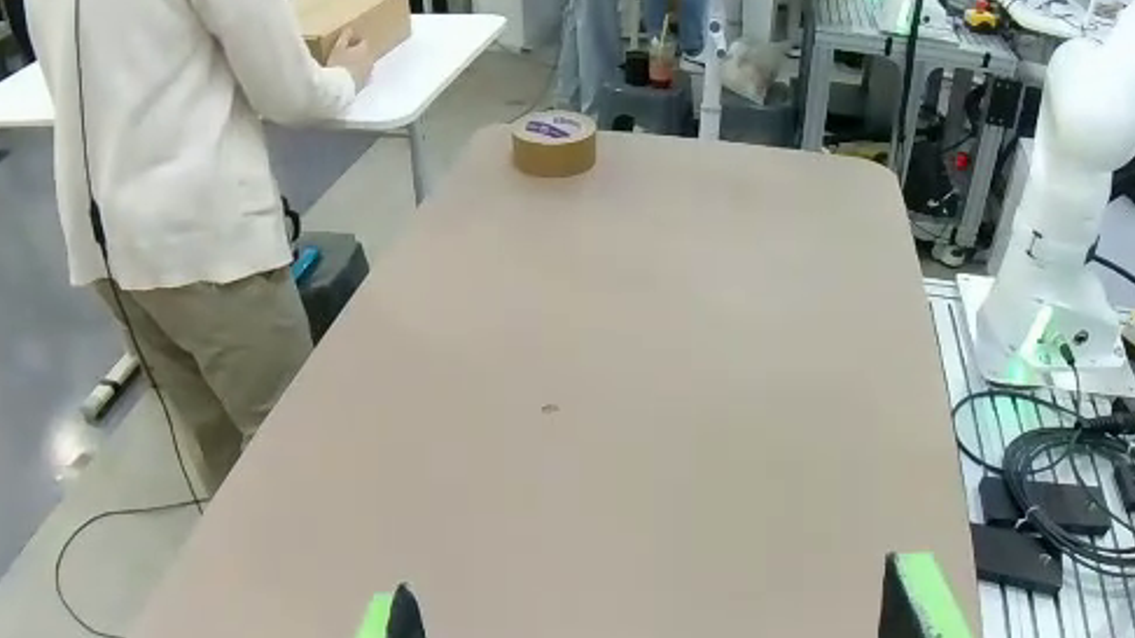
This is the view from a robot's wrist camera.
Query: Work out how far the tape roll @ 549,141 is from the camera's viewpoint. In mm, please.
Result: ~1049 millimetres.
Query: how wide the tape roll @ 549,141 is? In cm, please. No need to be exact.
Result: ~10 centimetres.
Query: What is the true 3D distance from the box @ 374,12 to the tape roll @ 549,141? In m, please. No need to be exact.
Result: ~0.61 metres.
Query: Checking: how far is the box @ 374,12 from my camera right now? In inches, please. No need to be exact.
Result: ~56 inches.
